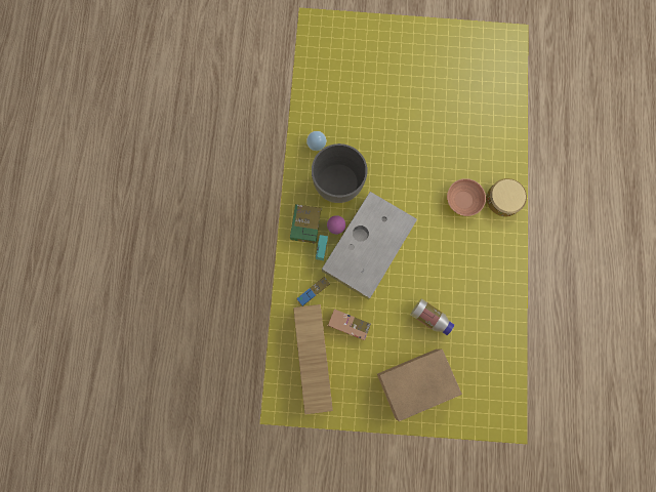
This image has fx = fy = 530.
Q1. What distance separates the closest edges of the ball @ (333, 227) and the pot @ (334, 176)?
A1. About 1.1 inches.

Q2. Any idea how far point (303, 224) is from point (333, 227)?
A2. About 2.7 inches.

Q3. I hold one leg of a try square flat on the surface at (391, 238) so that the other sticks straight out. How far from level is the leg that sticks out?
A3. About 90°.

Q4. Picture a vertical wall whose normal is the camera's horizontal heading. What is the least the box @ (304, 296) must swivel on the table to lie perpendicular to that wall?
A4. About 47°.

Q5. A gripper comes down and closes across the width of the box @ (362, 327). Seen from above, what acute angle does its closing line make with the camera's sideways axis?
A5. About 72°.

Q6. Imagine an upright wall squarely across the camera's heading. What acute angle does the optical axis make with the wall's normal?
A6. About 79°.

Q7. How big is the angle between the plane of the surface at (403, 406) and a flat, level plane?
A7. About 0°.

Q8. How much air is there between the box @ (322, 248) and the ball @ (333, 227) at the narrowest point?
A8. About 0.6 inches.

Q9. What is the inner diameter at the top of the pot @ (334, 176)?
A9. About 4.5 inches.

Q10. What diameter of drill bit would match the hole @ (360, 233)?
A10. About 1.5 inches.

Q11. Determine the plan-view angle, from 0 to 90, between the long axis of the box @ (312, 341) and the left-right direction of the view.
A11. About 83°.

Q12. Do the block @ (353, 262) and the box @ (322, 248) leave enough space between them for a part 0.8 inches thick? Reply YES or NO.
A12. NO.

